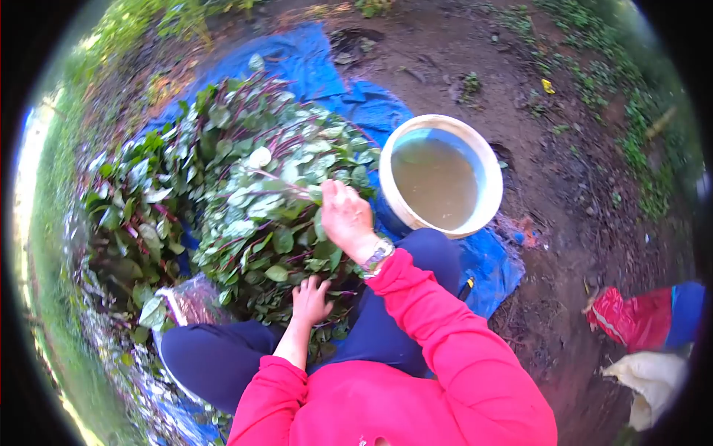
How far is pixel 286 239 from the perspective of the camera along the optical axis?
56.3cm

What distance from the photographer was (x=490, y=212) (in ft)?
1.589

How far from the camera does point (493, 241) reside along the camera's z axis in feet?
2.632

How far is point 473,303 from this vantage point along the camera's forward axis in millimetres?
726

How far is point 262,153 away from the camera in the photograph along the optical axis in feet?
1.500

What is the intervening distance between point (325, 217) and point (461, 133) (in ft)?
1.404

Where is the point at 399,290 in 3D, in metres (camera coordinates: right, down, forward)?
(0.054, 0.090, 0.321)

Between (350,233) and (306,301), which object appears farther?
(306,301)

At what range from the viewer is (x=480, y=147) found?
524 mm

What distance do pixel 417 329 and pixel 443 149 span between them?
50.1 centimetres

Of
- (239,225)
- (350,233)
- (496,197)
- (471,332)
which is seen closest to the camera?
(471,332)

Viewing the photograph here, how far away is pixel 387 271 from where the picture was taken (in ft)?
1.067

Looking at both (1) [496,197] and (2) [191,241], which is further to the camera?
(2) [191,241]

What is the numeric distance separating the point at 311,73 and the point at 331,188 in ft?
2.632

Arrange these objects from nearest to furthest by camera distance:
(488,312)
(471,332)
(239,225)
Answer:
(471,332) → (239,225) → (488,312)

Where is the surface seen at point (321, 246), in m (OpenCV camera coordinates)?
(-0.102, 0.045, 0.568)

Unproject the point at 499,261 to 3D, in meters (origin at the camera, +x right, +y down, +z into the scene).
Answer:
(0.543, 0.131, 0.784)

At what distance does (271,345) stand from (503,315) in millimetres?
841

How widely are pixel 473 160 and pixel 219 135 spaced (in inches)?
30.48

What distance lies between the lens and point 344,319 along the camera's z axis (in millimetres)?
676

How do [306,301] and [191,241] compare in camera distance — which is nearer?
[306,301]

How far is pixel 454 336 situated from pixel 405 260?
0.133 m

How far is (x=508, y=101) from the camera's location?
922 mm
